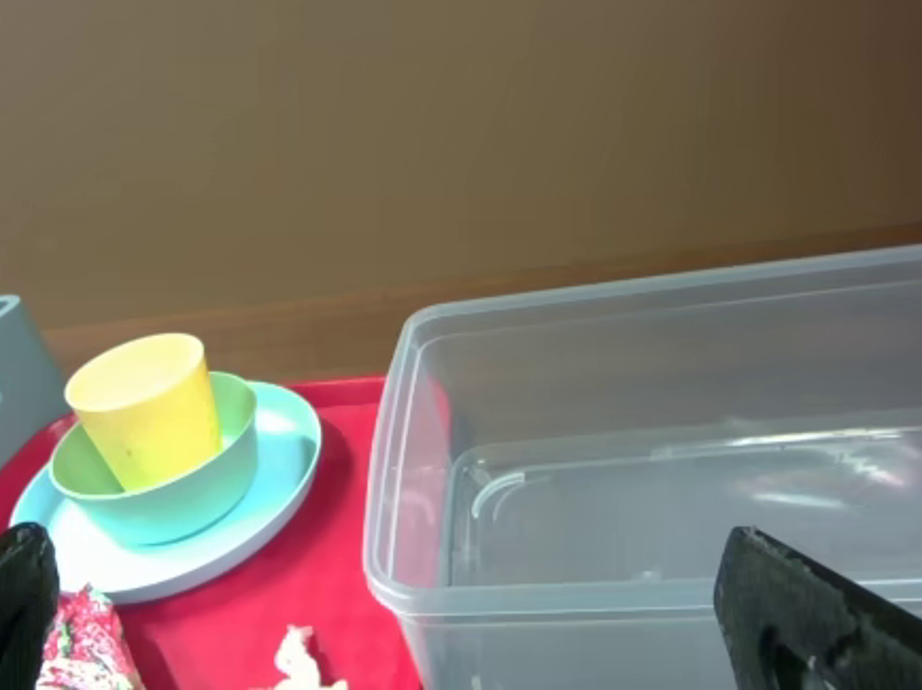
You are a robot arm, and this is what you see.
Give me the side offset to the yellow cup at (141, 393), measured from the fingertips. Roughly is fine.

Probably 13 cm left.

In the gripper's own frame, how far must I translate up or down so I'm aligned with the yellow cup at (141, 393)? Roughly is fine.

Move 12 cm down.

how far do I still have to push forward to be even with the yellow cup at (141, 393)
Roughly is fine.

The yellow cup at (141, 393) is 23 cm ahead.

